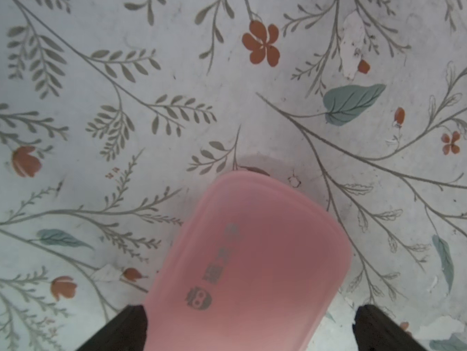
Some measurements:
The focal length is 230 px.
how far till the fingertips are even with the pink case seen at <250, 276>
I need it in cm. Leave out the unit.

2.1

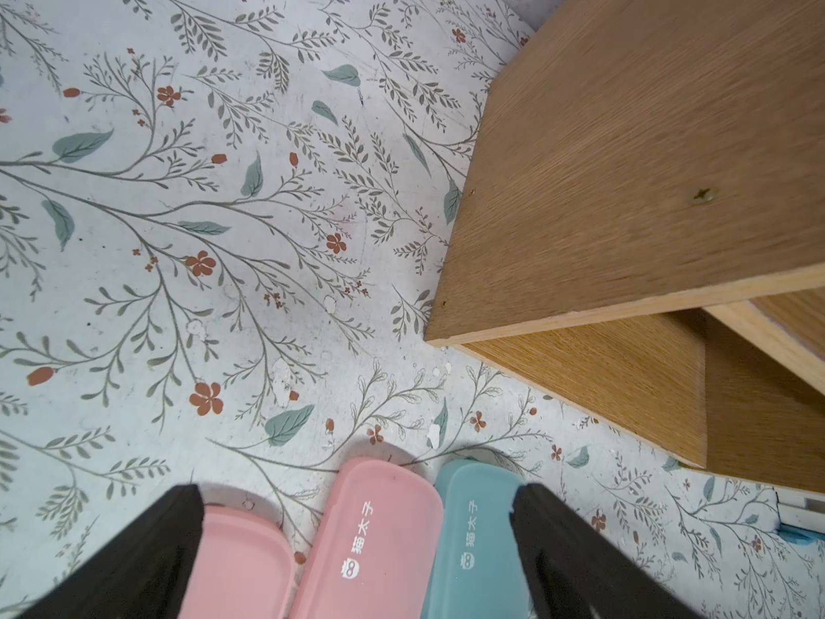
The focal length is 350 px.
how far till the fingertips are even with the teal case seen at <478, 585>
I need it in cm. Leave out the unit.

5.8

